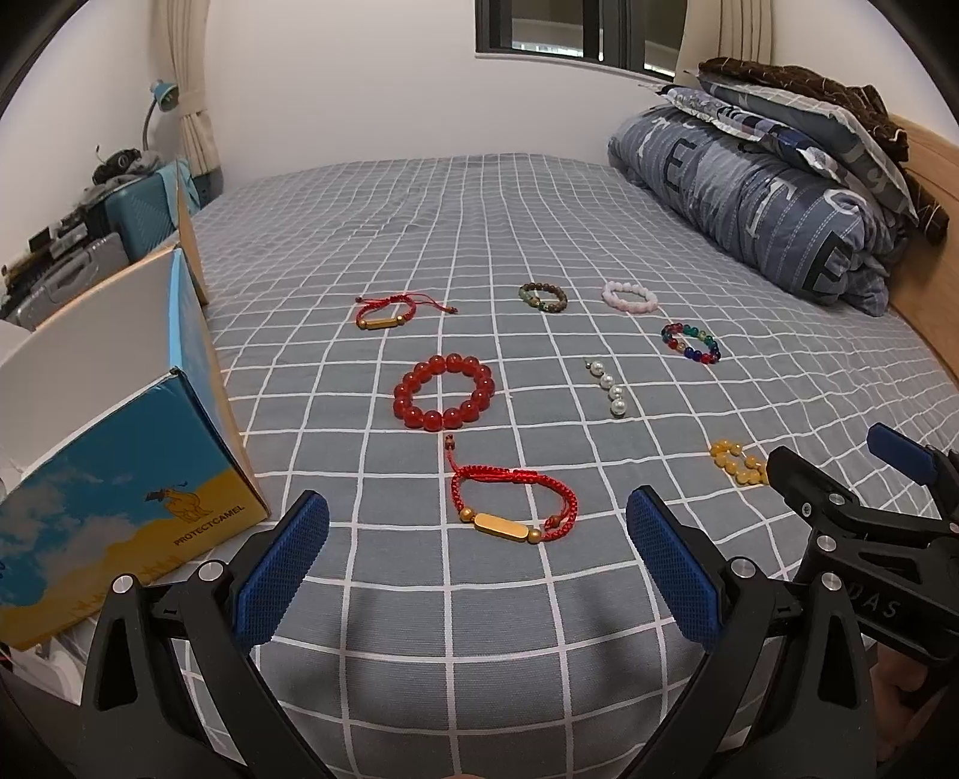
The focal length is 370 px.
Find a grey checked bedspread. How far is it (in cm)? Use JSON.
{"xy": [434, 648], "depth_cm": 13.5}
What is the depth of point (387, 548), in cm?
17.7
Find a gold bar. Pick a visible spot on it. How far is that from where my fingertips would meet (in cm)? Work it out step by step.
Where the fingertips would meet: at (475, 489), depth ≈ 13.1 cm
Gold bar: at (504, 528), depth ≈ 18.3 cm
Forward = object depth - fingertip depth = 18.3 - 13.1 = 5.2 cm
Right of the fingertips ≈ 1.5 cm
Down from the fingertips ≈ 3.6 cm
Distance = √(forward² + right² + down²) = √(5.2² + 1.5² + 3.6²) = 6.5 cm
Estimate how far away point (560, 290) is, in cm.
39.7
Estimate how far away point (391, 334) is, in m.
0.329
